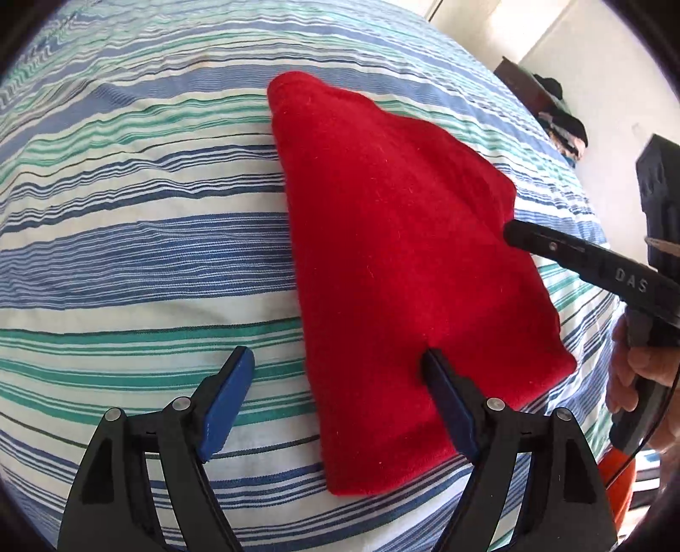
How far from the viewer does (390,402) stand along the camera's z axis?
0.097 m

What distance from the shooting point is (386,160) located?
12.9 cm

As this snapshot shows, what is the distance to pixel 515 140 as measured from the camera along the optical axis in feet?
1.014

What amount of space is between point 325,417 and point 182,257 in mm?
103

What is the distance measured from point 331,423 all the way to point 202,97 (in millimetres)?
260

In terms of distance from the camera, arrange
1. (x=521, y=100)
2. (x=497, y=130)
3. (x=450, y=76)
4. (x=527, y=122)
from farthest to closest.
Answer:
1. (x=521, y=100)
2. (x=527, y=122)
3. (x=450, y=76)
4. (x=497, y=130)

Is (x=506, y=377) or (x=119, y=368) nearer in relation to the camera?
(x=119, y=368)

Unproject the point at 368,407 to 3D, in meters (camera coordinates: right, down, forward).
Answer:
(0.012, 0.051, 0.095)

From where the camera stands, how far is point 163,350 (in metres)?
0.099

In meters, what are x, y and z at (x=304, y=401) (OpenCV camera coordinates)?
(-0.015, 0.054, 0.108)

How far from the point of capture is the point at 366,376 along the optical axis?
9.9 centimetres

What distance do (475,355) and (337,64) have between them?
32.3 centimetres

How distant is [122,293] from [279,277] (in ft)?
0.284

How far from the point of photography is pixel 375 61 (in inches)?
10.13

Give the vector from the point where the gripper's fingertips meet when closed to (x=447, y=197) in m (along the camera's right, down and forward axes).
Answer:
(0.069, -0.086, 0.016)

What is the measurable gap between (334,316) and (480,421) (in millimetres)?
68

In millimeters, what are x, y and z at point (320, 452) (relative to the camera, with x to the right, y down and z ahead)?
(-7, 78, 100)

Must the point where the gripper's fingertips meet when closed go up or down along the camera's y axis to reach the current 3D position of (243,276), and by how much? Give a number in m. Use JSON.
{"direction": "up", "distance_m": 0.037}

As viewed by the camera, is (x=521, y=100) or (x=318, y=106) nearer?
(x=318, y=106)

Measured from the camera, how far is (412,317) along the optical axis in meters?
0.107

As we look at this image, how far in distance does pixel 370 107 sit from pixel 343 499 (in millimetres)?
242

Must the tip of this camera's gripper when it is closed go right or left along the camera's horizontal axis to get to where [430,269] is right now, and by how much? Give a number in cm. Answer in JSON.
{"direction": "right", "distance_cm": 4.6}

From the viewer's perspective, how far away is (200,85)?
17.2 centimetres

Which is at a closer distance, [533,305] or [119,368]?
[119,368]

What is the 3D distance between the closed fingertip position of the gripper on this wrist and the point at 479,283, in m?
0.087

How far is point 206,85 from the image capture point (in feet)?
0.570

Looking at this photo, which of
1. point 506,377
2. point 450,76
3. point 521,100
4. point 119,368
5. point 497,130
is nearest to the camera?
point 119,368
